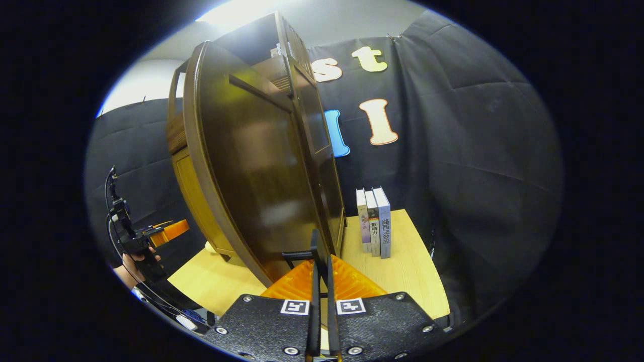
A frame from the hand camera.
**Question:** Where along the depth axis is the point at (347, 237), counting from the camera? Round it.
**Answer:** Looks like 36 cm.

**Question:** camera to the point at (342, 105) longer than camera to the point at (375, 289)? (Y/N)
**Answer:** Y

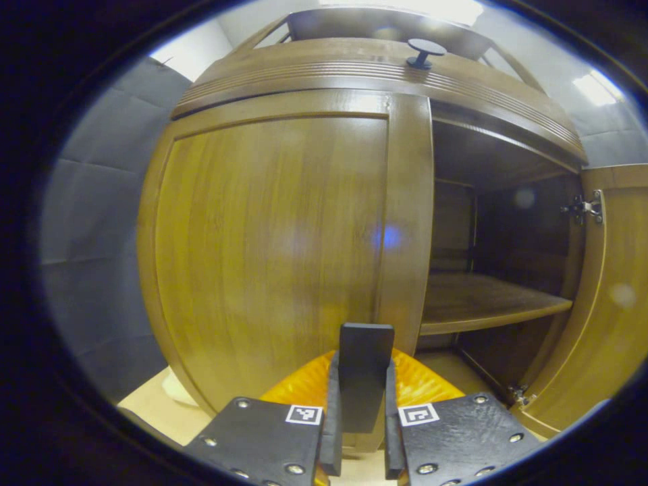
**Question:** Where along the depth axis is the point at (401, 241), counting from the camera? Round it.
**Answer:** Looks like 11 cm.

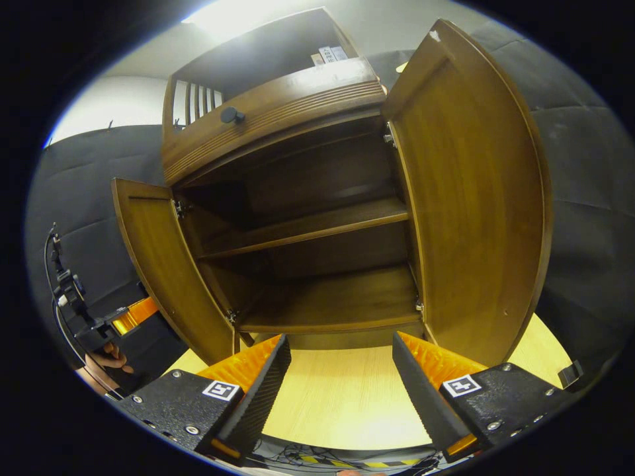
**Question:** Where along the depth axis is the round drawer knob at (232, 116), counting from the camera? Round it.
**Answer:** Looks like 16 cm.

